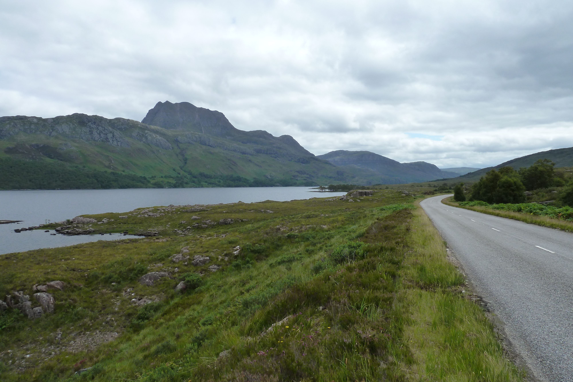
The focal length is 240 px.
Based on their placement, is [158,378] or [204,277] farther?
[204,277]

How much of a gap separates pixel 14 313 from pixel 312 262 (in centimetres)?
2151

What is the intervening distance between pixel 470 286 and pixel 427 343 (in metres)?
4.59

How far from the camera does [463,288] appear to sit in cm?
733

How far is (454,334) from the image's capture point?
470cm

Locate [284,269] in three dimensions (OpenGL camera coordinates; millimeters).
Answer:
(-153, -5423, -16188)

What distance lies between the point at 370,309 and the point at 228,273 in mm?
17971

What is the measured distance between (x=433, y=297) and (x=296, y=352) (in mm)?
4233

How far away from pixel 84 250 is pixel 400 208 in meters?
46.4

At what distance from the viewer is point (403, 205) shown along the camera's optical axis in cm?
4459

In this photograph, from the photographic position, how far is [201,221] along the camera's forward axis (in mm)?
61000

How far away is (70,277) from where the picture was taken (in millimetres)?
21641

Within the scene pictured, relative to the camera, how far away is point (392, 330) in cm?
482

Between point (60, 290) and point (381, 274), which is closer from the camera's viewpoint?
point (381, 274)

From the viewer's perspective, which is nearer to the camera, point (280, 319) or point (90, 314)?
point (280, 319)

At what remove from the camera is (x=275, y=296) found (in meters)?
9.02

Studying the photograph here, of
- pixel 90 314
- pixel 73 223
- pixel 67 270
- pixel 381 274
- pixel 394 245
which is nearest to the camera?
pixel 381 274

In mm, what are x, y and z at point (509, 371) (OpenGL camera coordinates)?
(3391, -2737, -3574)

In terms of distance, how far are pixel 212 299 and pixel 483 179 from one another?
7614 cm

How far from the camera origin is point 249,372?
4.26 meters

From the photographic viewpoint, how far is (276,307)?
24.6ft

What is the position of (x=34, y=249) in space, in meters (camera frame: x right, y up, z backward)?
(-41.52, -9.67, -38.72)

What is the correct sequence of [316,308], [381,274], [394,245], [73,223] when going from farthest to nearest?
[73,223] > [394,245] > [381,274] > [316,308]
